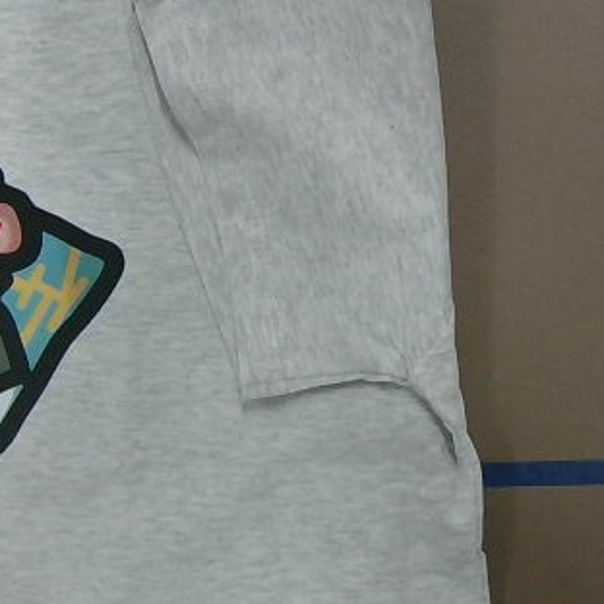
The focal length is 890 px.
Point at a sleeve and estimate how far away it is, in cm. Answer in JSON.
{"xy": [285, 31], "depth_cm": 37.0}
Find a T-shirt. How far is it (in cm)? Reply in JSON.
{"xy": [122, 448], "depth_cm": 37.0}
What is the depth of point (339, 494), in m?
0.361
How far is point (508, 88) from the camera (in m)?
0.368
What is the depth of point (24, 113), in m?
0.383
